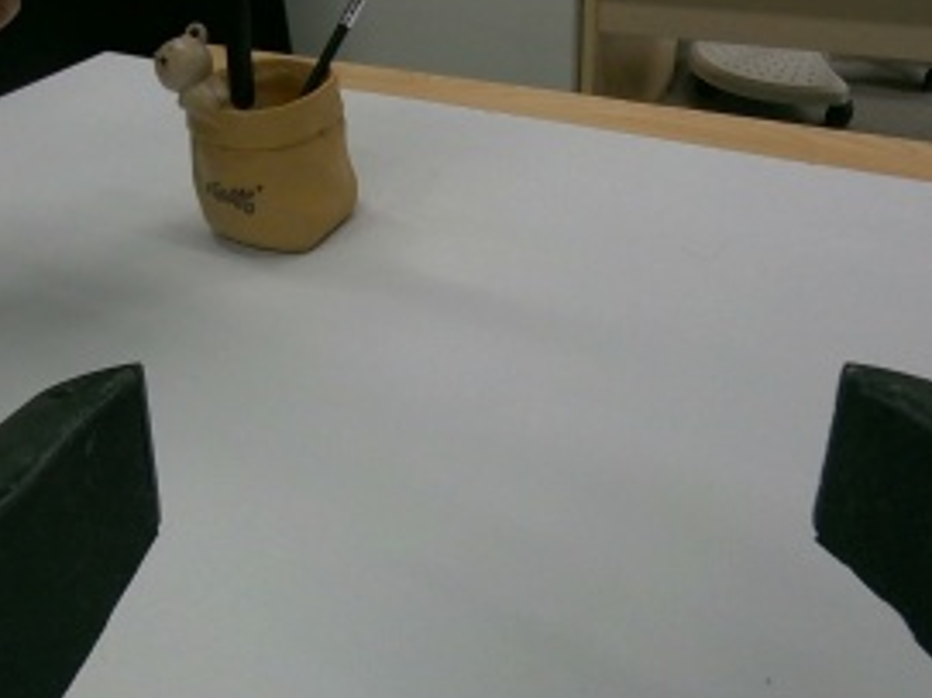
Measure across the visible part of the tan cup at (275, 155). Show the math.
Real size ≈ 7.5 cm
Opposite edges: (195, 171), (344, 143)
Apparent size = √((344 - 195)² + (171 - 143)²) = 152 px
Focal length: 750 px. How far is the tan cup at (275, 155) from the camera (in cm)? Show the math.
Distance = focal length · real size / apparent size = 750 · 7.5 / 152 = 37.0 cm
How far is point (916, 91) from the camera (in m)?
1.890
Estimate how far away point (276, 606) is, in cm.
22.6
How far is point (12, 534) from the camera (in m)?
0.064
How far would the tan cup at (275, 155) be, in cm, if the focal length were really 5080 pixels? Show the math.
Distance = focal length · real size / apparent size = 5080 · 7.5 / 152 = 250.7 cm
